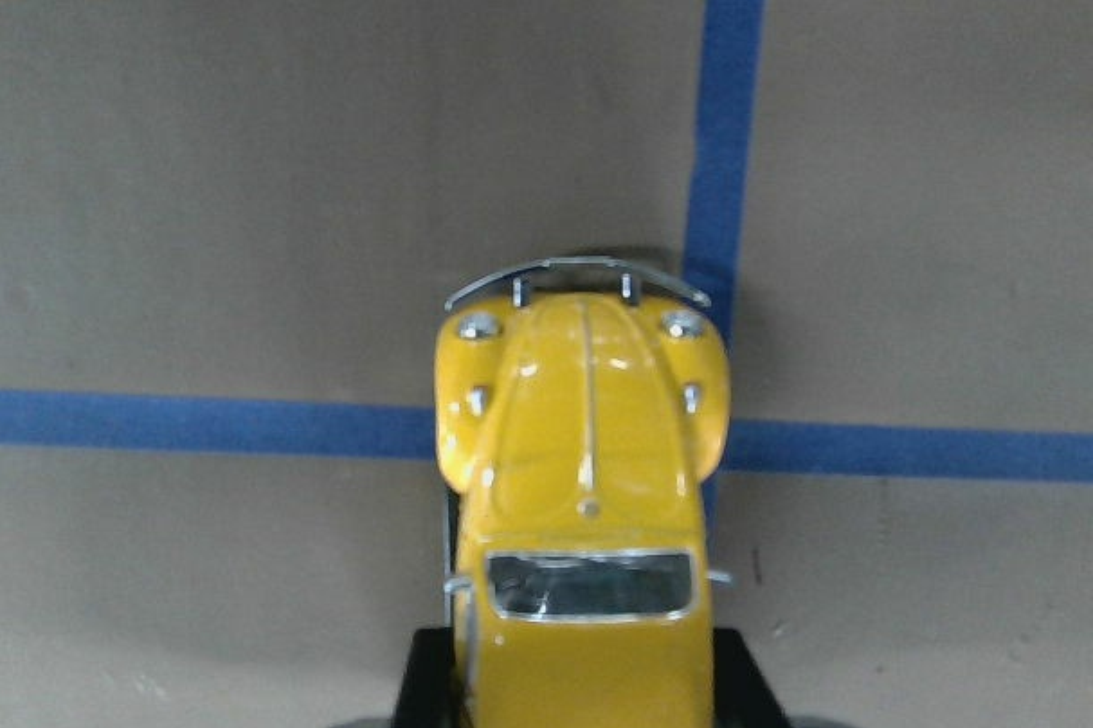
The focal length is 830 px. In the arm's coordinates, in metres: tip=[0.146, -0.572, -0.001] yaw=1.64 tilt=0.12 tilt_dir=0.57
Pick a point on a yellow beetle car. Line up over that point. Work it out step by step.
Yellow beetle car: at (582, 386)
Going straight down, the gripper lands at: (580, 652)
Error right in the image ≈ -0.004 m
Error up in the image ≈ 0.061 m
Image right, in the arm's axes = (cos(yaw), sin(yaw)) = (cos(1.64), sin(1.64)) = (-0.069, 0.998)
Image up, in the arm's axes = (-sin(yaw), cos(yaw)) = (-0.998, -0.069)
Move = error right * image right + error up * image up = -0.004 * (-0.069, 0.998) + 0.061 * (-0.998, -0.069) = (-0.061, -0.008) m
New position = tip + move = (0.146, -0.572) + (-0.061, -0.008) = (0.085, -0.580) m
Length of the move = sqrt((-0.061)^2 + (-0.008)^2) = 0.062 m
Already lined up (within 0.02 m)? 0.062 >= 0.02, so no
